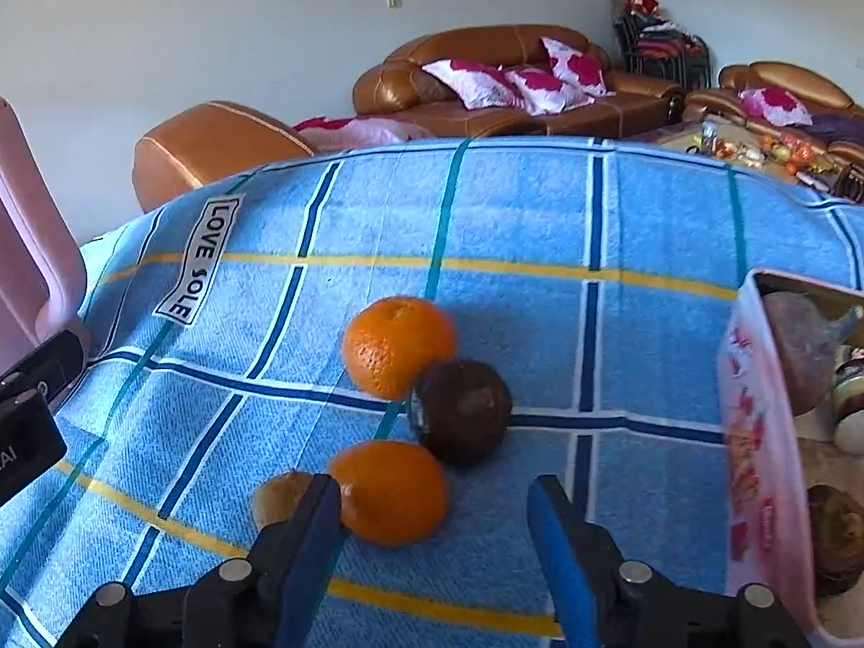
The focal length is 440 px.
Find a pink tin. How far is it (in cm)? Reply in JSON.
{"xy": [757, 486], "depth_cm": 10.6}
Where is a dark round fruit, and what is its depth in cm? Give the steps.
Pixel: (460, 412)
Opposite edges: (423, 374), (500, 446)
Size in pixels = sqrt((500 - 423)^2 + (446 - 374)^2) = 105 px
Actual size ≈ 3.7 cm
Depth = focal length * actual size / size in pixels = 440 * 3.7 / 105 = 15.5 cm
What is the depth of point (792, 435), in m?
0.091
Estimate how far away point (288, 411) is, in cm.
19.0
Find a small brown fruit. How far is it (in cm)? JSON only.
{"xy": [281, 499], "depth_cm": 13.3}
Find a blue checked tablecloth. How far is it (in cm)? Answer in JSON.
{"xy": [570, 220], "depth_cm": 20.5}
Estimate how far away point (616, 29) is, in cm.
276.2
